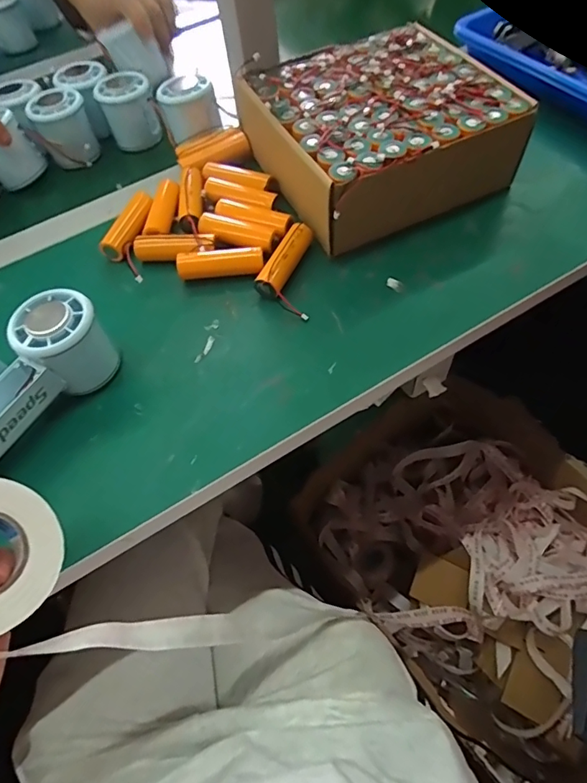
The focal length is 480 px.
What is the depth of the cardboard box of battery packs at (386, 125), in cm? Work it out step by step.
Endpoints: (283, 195), (530, 96)
Real size ≈ 24.4 cm
Size in pixels = √((530 - 283)² + (195 - 96)²) = 266 px
Distance from the camera = focal length × real size / size in pixels = 480 × 24.4 / 266 = 44.0 cm
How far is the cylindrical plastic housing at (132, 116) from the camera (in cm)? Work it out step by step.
Endpoints: (113, 73), (149, 149)
Real size ≈ 9.2 cm
Size in pixels = √((149 - 113)² + (149 - 73)²) = 84 px
Distance from the camera = focal length × real size / size in pixels = 480 × 9.2 / 84 = 52.6 cm
